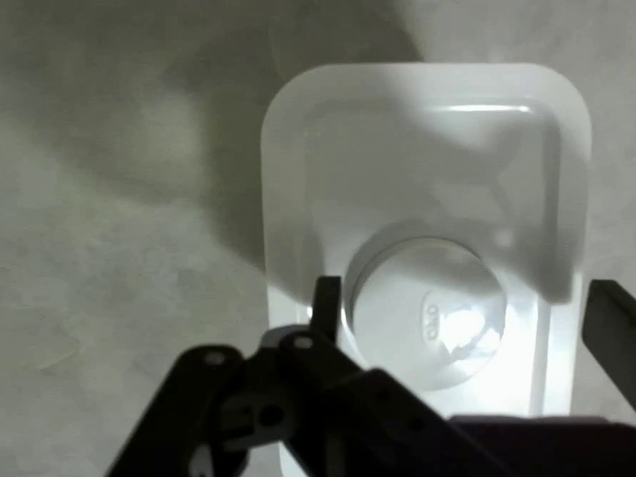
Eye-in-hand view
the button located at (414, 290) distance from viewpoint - 17.3 cm
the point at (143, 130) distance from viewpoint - 32.6 cm
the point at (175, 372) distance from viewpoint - 11.0 cm
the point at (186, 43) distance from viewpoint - 31.2 cm
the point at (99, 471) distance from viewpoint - 38.6 cm
